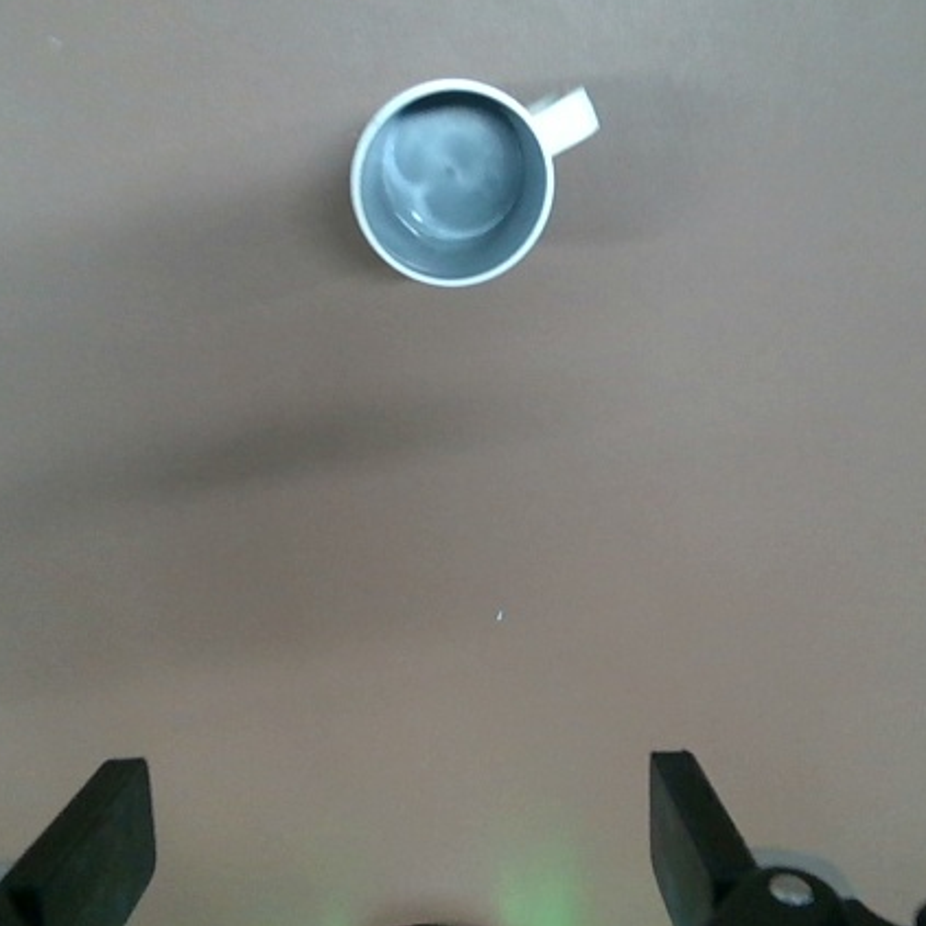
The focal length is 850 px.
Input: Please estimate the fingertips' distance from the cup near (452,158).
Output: 33.9 cm
